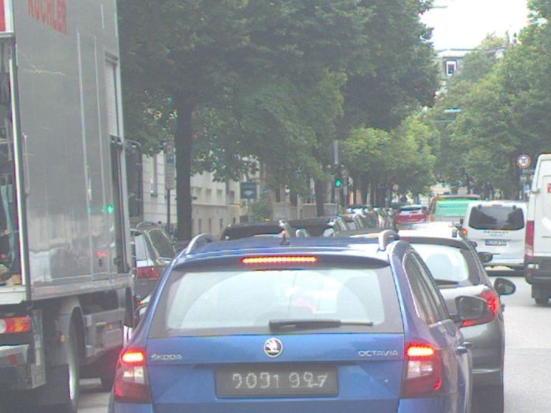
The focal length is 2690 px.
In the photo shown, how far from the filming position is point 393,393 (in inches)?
484

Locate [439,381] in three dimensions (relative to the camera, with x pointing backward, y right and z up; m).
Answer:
(-12.47, 0.76, -0.81)

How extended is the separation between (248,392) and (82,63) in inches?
292

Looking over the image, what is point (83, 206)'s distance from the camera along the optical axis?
2084 cm

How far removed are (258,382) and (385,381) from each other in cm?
58

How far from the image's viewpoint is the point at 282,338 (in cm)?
1235

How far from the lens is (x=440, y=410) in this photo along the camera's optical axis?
12.3m

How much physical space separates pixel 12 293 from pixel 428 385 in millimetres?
7393

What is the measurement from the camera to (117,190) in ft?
74.4

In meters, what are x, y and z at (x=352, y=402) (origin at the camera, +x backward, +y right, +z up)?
(-12.27, 0.35, -0.89)

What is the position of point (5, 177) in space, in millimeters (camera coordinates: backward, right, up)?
(-18507, -1837, 199)

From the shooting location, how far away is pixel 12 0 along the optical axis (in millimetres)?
19227

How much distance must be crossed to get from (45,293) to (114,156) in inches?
138

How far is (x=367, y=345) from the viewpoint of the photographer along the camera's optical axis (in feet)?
40.4

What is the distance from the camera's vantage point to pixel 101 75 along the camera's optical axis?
73.6ft

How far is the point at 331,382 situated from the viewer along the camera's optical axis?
12.3 metres
